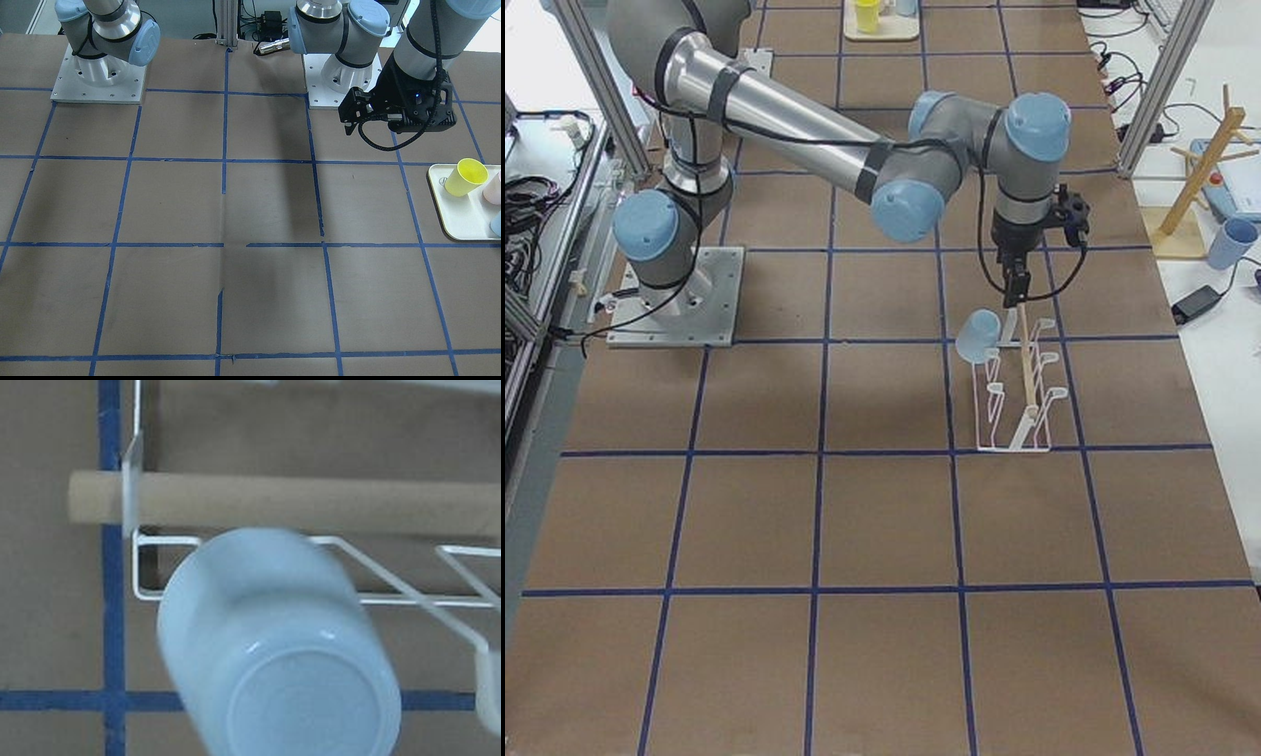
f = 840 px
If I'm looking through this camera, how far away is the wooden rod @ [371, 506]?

8.7 inches

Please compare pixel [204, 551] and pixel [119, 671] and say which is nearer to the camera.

pixel [204, 551]

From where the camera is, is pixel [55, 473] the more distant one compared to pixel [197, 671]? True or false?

true

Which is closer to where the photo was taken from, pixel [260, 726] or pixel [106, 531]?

pixel [260, 726]

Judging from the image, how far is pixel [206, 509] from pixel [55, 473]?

7.2 inches

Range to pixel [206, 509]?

8.5 inches

